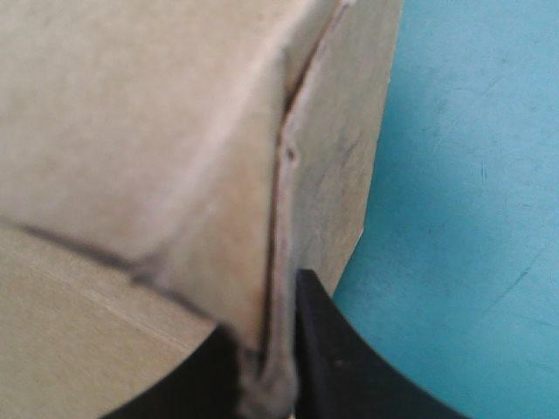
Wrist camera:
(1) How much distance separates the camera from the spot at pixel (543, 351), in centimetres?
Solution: 21.8 cm.
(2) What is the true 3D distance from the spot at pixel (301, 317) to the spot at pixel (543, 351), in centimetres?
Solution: 18.7 cm.
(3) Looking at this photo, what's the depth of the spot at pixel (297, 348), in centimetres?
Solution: 9.7 cm.
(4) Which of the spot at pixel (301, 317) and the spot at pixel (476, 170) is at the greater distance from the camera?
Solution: The spot at pixel (476, 170).
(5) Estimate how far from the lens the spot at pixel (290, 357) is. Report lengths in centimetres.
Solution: 10.0 cm.
